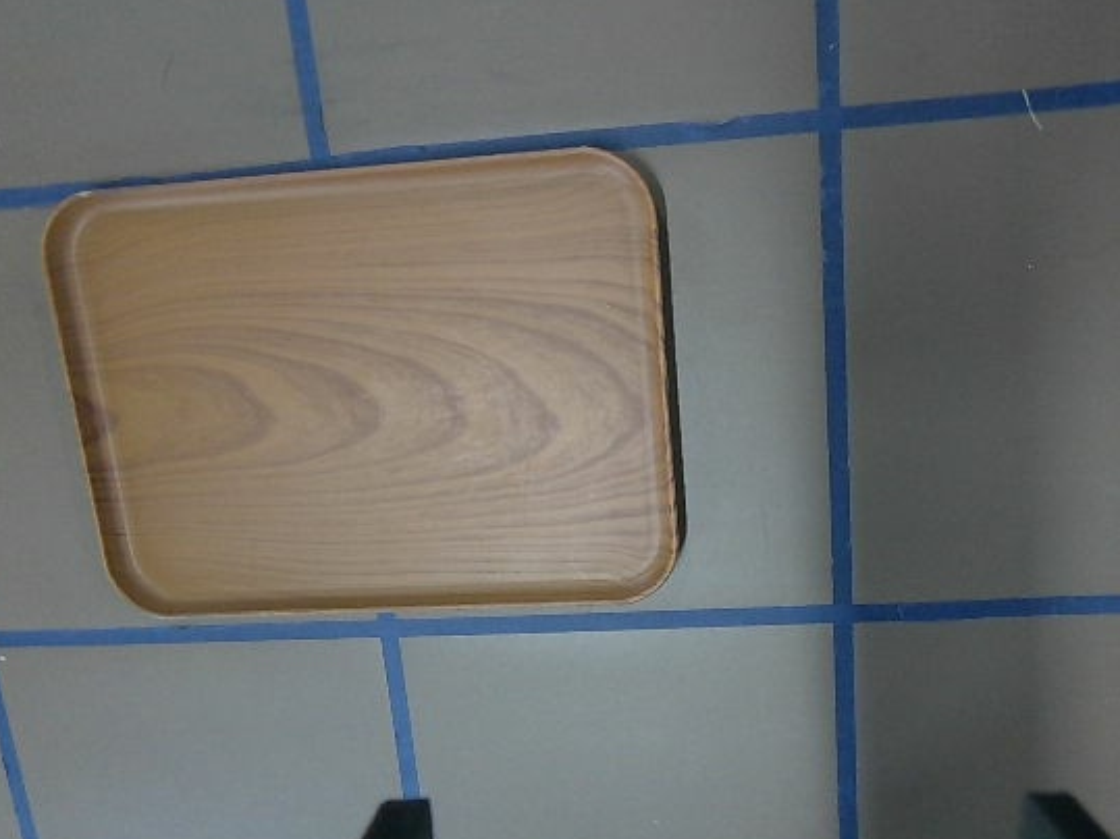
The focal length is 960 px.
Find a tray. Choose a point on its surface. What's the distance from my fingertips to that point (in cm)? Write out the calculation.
Where the fingertips would meet: pixel (720, 820), depth ~ 16.0 cm
Tray: pixel (375, 387), depth ~ 48.3 cm
Forward = object depth - fingertip depth = 48.3 - 16.0 = 32.3 cm
Right of the fingertips ~ -14.8 cm
Down from the fingertips ~ -10.1 cm
Straight-line distance = sqrt(forward**2 + right**2 + down**2) = sqrt(32.3**2 + (-14.8)**2 + (-10.1)**2) = 36.9 cm
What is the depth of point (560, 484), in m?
0.48
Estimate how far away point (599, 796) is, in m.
0.53
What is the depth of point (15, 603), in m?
0.53
